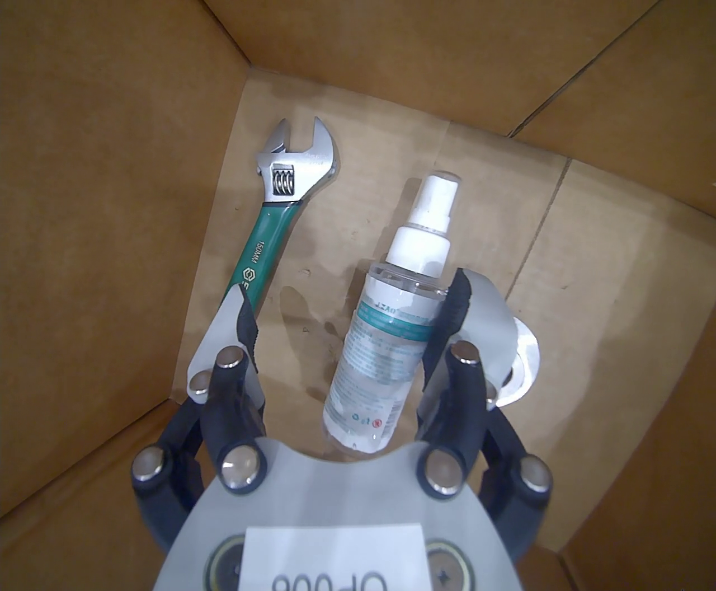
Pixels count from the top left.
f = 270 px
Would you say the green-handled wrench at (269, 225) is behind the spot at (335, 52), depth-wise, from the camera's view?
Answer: Yes
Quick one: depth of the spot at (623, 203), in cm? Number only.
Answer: 12.2
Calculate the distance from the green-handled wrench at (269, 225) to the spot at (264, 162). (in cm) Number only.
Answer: 3.3
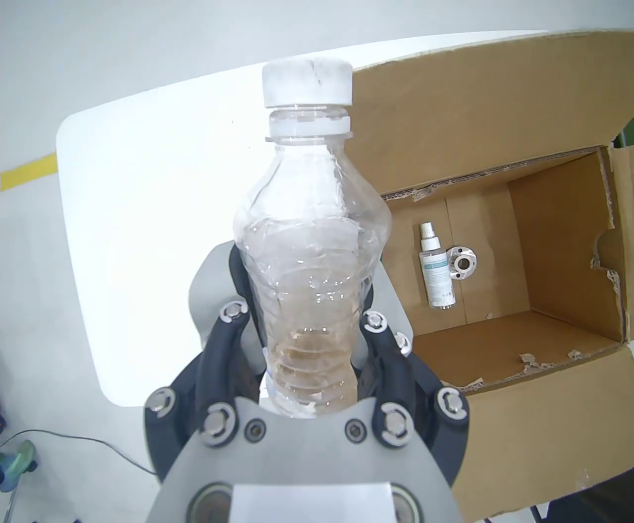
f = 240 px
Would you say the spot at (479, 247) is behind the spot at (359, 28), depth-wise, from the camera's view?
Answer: No
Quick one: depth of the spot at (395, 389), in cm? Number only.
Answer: 6.7
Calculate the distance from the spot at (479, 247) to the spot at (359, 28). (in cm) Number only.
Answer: 55.7
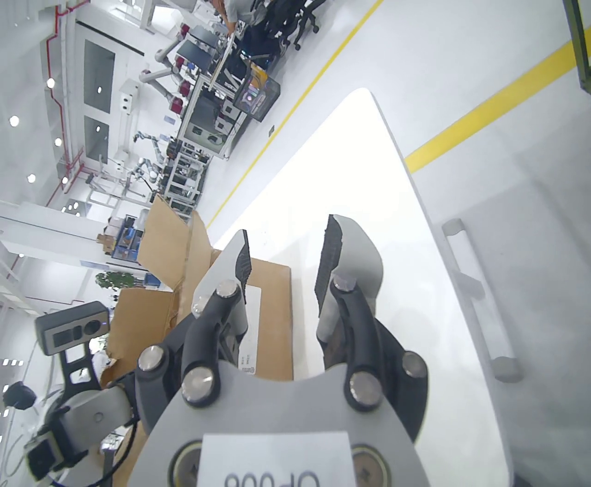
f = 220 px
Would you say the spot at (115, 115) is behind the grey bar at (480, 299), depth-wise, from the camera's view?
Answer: Yes
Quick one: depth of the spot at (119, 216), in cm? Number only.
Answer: 555.7
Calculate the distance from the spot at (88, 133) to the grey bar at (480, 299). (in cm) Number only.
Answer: 855.9
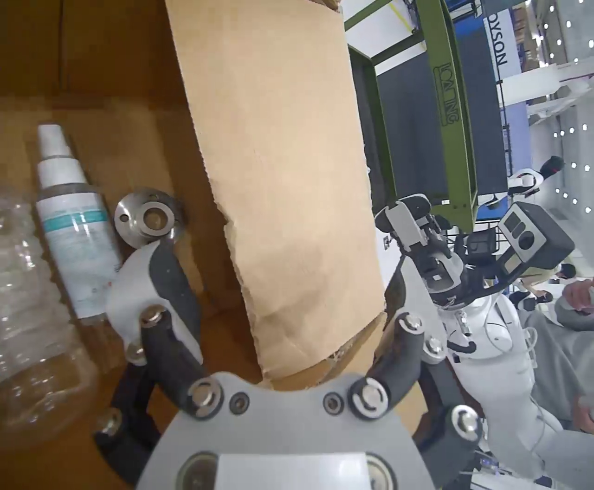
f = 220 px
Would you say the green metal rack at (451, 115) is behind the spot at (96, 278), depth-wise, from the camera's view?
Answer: Yes
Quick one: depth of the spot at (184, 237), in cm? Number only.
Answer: 22.4
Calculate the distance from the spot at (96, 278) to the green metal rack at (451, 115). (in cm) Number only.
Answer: 82.5
